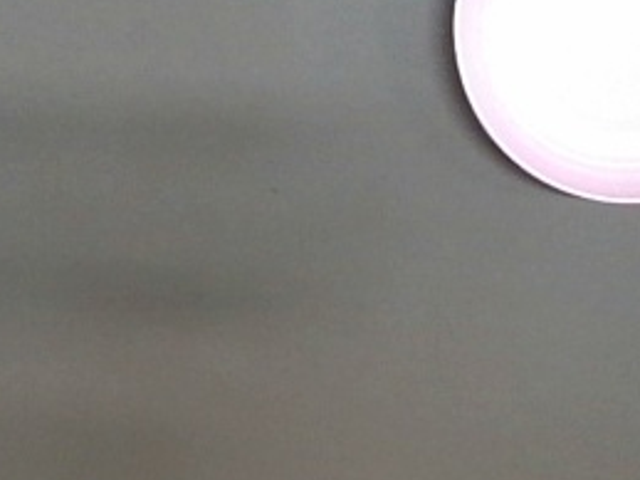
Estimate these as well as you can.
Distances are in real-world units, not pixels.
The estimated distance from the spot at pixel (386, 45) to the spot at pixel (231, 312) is 7.4 in.
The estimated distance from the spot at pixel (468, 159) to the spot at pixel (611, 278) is 4.3 in.
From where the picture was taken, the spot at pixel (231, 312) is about 23.5 in away.
